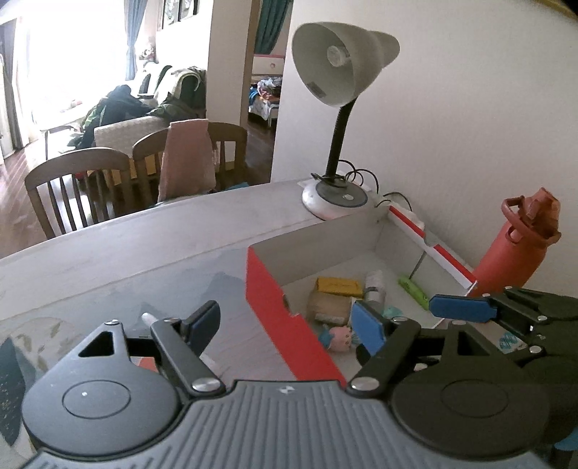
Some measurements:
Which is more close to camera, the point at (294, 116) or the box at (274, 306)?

the box at (274, 306)

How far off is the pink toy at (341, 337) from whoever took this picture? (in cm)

32.3cm

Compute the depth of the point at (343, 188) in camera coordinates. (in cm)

61.2cm

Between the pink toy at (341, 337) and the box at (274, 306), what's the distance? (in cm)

9.9cm

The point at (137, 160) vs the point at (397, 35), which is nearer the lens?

the point at (397, 35)

